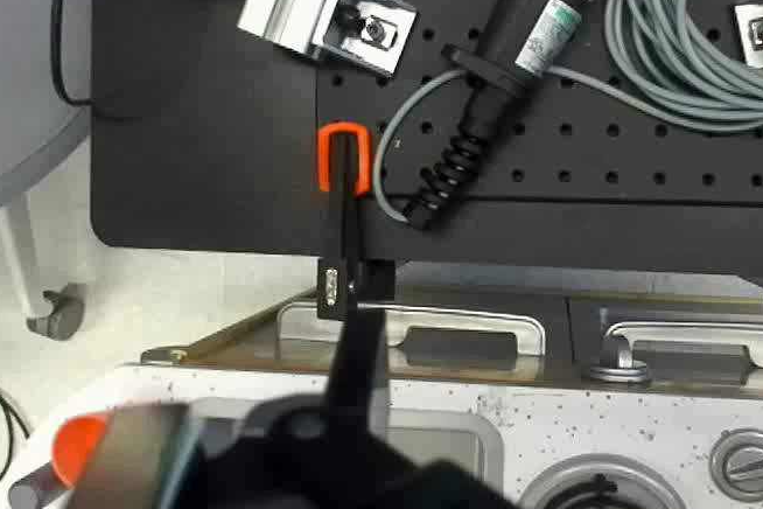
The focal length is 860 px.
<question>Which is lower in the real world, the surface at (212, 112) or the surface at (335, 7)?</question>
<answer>the surface at (212, 112)</answer>
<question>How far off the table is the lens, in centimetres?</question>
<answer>48 centimetres</answer>
